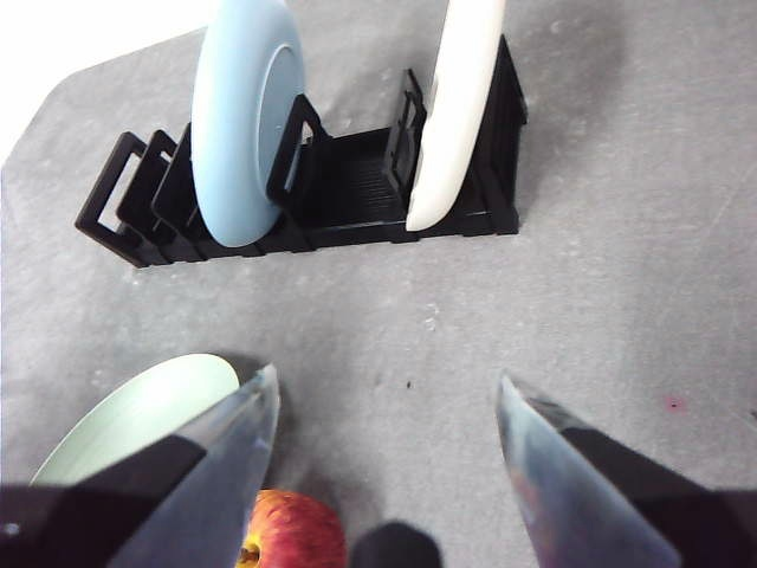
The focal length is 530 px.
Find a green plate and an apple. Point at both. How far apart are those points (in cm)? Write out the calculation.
Green plate: pixel (142, 414), depth ≈ 44.0 cm
Apple: pixel (296, 533), depth ≈ 28.3 cm
Difference across the image ≈ 15.5 cm
Depth difference = 44.0 - 28.3 = 15.7 cm
Distance = √(difference across the image² + depth difference²) = √(15.5² + 15.7²) = 22.1 cm
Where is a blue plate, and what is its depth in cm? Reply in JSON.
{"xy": [243, 118], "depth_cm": 33.7}
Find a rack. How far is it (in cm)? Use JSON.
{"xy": [343, 189], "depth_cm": 47.5}
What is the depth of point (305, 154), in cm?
48.7
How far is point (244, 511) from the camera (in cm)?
10.9
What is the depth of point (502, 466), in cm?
31.2
